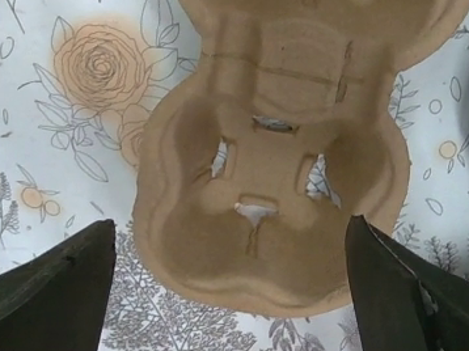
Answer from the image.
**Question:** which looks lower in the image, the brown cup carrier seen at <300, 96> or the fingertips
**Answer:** the fingertips

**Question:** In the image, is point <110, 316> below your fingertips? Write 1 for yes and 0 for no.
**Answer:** 1

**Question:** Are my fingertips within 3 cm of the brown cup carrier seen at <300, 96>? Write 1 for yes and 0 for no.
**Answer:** 0

